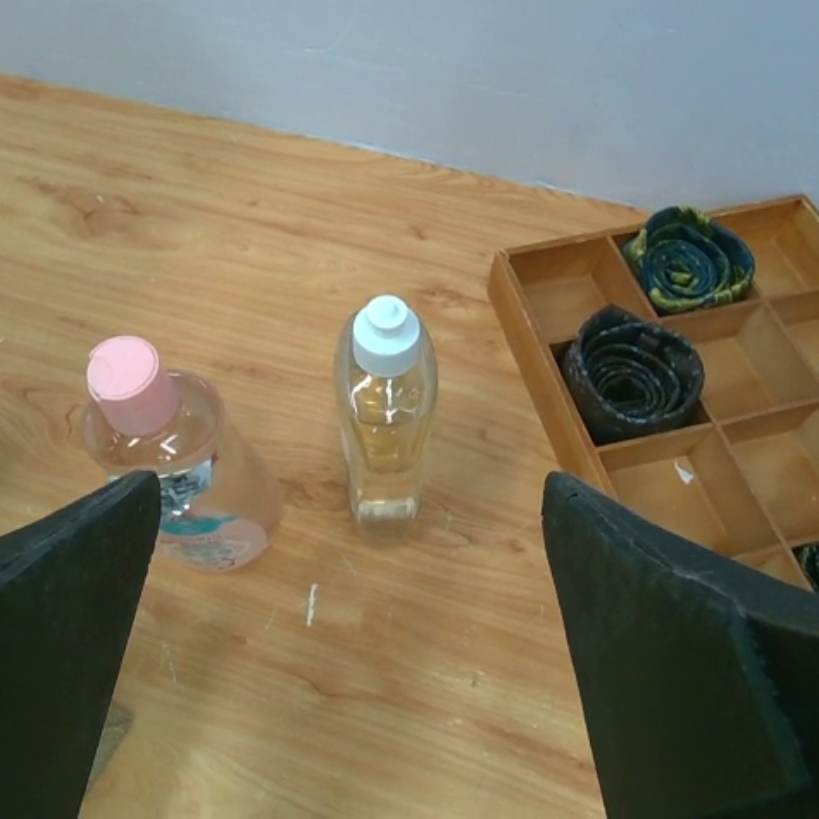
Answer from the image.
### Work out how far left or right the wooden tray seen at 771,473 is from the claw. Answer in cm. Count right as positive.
27.6

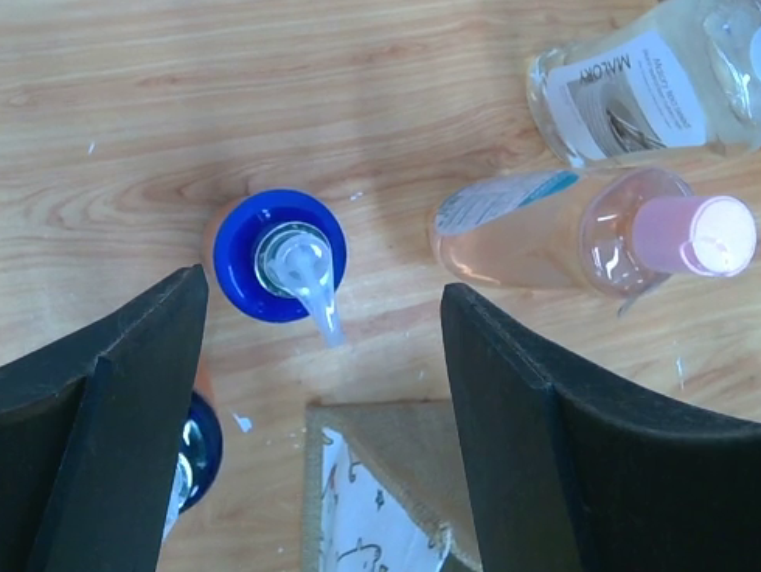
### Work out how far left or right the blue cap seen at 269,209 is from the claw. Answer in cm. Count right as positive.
-2.3

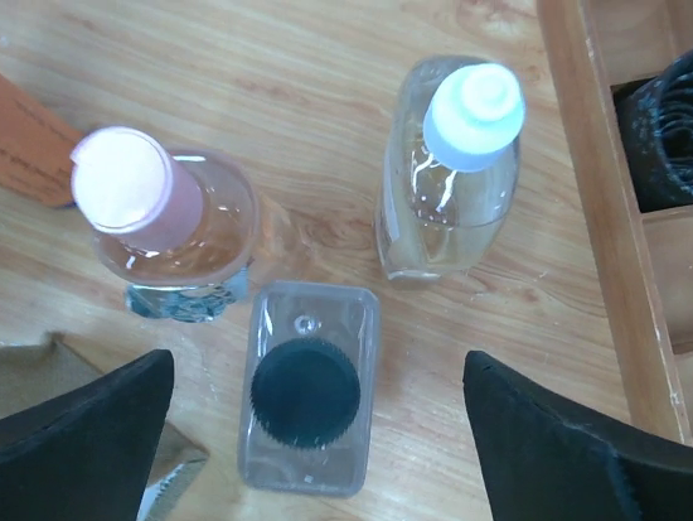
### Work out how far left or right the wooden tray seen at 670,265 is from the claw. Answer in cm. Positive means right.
23.3

